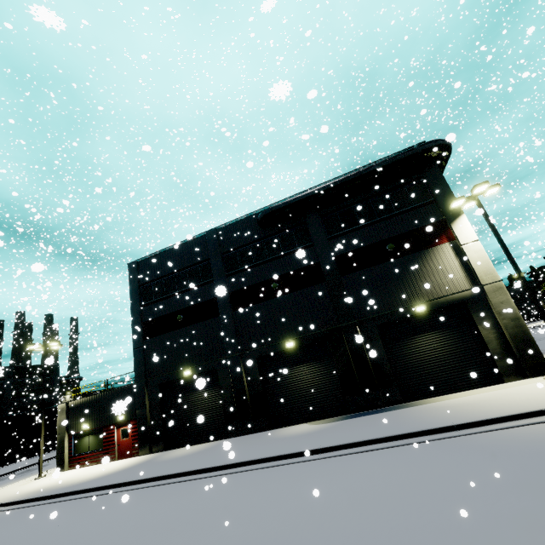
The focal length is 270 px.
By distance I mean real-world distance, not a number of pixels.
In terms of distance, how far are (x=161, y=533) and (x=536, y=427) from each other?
11.7 m

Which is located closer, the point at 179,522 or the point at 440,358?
the point at 179,522

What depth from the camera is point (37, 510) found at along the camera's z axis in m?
13.2

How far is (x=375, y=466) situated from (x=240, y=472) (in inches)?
224

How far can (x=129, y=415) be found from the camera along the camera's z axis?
20391 millimetres

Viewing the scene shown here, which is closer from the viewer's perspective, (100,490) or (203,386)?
(203,386)

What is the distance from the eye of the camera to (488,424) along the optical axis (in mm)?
9406

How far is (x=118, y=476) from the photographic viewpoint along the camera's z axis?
14719 mm

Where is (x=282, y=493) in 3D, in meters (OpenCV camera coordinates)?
(0.30, 6.79, 8.37)

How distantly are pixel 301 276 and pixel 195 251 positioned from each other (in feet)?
30.1

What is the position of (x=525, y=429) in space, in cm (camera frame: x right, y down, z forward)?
(793, 492, 853)

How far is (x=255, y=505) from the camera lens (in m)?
8.02

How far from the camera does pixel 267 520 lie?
703cm

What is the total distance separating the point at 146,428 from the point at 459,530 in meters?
20.1

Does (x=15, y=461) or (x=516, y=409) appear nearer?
(x=516, y=409)

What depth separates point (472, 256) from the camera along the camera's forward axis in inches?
611

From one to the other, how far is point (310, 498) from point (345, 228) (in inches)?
592

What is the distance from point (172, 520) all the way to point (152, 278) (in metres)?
17.7

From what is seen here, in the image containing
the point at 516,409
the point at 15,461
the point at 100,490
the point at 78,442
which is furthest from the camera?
the point at 15,461

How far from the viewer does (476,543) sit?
4625 mm

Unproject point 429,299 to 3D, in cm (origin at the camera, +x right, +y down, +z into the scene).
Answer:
(915, 156, 1587)

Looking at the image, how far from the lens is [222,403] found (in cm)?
1831

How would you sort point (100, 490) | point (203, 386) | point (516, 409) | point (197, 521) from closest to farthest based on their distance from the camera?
point (203, 386), point (197, 521), point (516, 409), point (100, 490)
